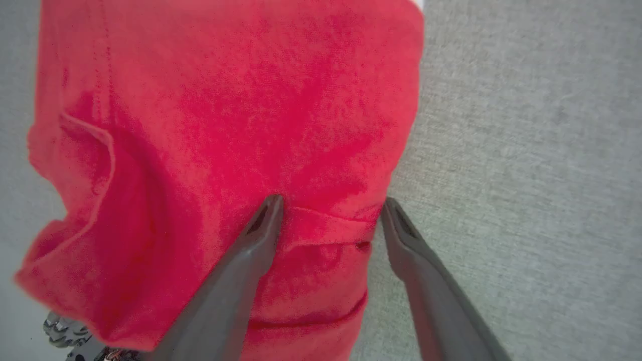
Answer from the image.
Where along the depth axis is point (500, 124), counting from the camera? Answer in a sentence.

The picture puts point (500, 124) at a depth of 99 mm.

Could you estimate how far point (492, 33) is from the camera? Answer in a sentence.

The z-distance from the camera to point (492, 33) is 98 mm.

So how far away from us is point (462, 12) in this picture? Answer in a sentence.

Point (462, 12) appears at a camera distance of 100 mm.

